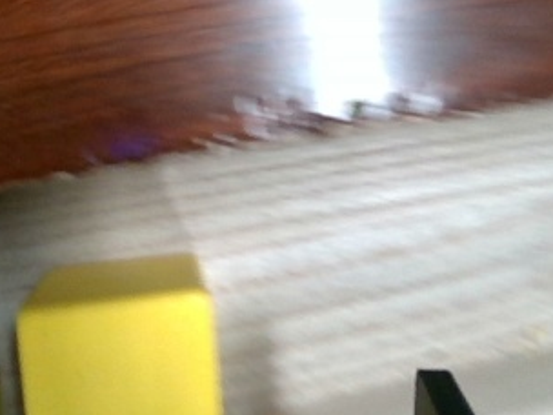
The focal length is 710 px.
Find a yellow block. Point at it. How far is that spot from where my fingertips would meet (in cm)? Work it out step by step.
Where the fingertips would meet: at (214, 386), depth ≈ 16.4 cm
Yellow block: at (120, 374), depth ≈ 17.2 cm
Forward = object depth - fingertip depth = 17.2 - 16.4 = 0.8 cm
Right of the fingertips ≈ -2.3 cm
Down from the fingertips ≈ 0.0 cm
Straight-line distance = √(forward² + right² + down²) = √(0.8² + (-2.3)² + 0.0²) = 2.4 cm
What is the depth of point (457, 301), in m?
0.24
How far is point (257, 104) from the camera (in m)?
0.14
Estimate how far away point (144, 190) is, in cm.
22.2
